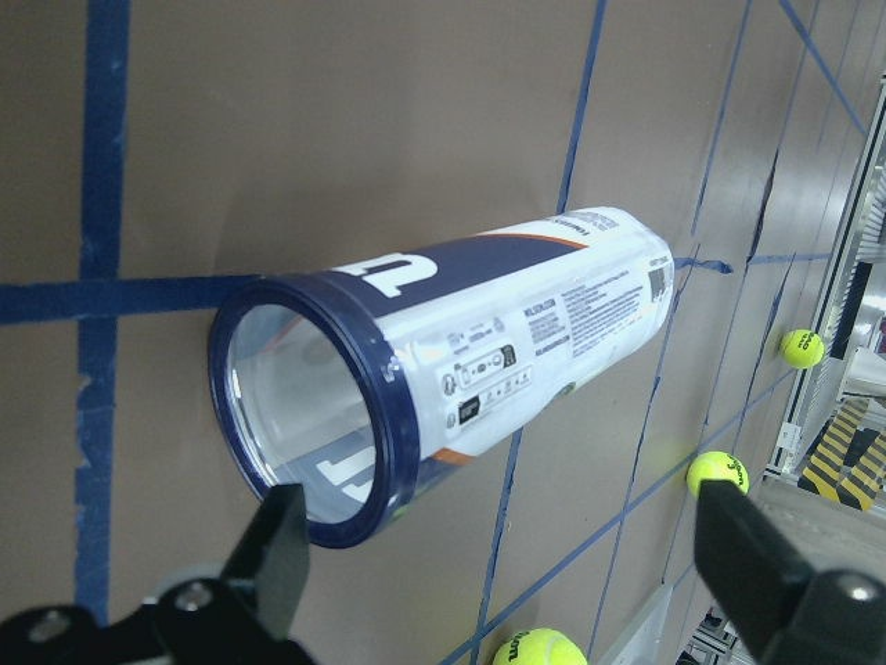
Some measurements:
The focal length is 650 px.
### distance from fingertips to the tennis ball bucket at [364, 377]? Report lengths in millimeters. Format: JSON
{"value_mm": 43}

